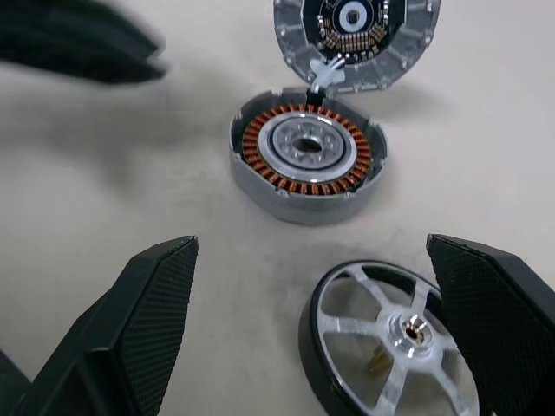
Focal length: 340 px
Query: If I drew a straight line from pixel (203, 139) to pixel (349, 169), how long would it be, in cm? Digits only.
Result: 10.1
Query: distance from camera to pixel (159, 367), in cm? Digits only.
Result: 7.3
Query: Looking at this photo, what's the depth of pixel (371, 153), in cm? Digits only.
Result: 21.6
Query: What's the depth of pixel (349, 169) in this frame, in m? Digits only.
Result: 0.198
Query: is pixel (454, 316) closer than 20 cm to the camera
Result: Yes.
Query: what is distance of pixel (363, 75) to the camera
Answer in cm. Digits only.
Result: 21.9
